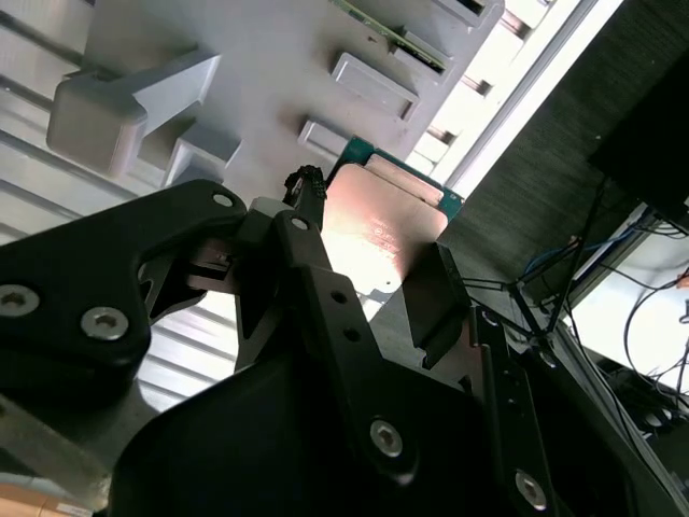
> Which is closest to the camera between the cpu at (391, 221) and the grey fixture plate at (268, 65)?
cpu
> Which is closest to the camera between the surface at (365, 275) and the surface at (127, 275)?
surface at (127, 275)
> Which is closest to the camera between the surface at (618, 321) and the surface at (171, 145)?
surface at (171, 145)
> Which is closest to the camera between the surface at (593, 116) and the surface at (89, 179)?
surface at (89, 179)
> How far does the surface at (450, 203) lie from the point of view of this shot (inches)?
5.8
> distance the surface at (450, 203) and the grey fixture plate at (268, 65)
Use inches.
7.2
